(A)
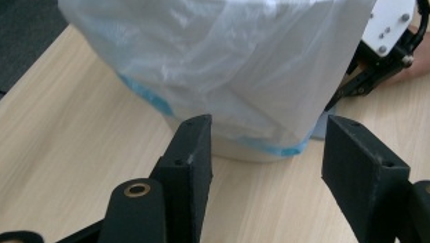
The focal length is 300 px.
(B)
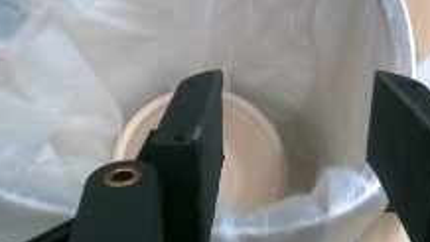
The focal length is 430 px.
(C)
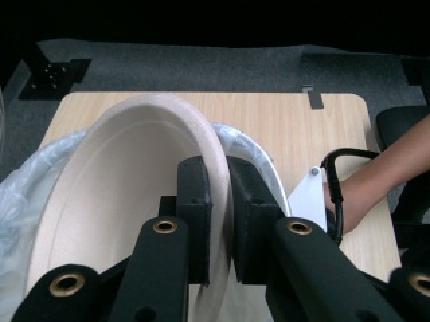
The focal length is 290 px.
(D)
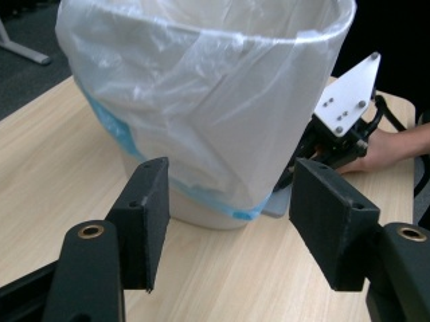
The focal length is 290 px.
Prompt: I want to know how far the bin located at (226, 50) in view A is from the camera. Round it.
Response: 16 centimetres.

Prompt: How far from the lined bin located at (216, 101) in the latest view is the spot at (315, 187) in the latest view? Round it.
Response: 11 centimetres.

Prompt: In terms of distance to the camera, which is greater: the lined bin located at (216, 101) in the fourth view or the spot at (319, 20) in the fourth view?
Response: The spot at (319, 20) in the fourth view.

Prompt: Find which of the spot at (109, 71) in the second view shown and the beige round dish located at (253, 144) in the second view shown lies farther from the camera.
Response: The beige round dish located at (253, 144) in the second view shown.

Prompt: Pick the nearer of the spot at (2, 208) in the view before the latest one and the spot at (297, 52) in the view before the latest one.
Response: The spot at (2, 208) in the view before the latest one.

